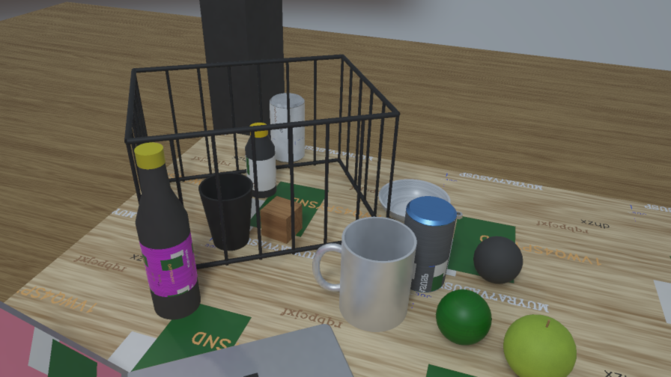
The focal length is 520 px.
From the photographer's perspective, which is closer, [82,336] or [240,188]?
[82,336]

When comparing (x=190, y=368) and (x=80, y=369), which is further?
(x=190, y=368)

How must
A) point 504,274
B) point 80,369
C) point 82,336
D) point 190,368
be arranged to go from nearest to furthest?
point 80,369, point 190,368, point 82,336, point 504,274

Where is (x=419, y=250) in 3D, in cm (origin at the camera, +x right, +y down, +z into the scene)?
(10.9, 8.2, 67.4)

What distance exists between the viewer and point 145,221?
584mm

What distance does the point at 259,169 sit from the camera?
87.1 centimetres

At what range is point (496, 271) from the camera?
0.696m

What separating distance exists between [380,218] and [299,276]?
0.509 feet

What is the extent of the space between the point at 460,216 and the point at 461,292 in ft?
0.841

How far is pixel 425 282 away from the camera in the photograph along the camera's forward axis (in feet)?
2.291

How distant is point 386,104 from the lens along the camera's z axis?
726 millimetres

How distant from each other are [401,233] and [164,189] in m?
0.293

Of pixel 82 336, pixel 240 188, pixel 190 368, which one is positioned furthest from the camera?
pixel 240 188

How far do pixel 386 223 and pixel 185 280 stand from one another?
0.262 meters

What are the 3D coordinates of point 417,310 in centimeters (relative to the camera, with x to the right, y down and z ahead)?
(10.9, 16.2, 68.5)

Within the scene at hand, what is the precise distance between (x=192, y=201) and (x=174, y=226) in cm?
30.2

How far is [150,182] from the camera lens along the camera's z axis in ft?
1.859

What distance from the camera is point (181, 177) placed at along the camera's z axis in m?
0.937

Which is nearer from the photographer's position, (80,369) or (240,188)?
(80,369)

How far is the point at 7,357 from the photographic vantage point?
0.444 metres

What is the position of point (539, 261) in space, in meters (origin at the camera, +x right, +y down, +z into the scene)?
(0.308, 0.110, 0.777)

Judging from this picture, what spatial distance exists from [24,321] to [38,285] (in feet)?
0.801

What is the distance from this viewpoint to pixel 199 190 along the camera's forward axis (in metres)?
0.738
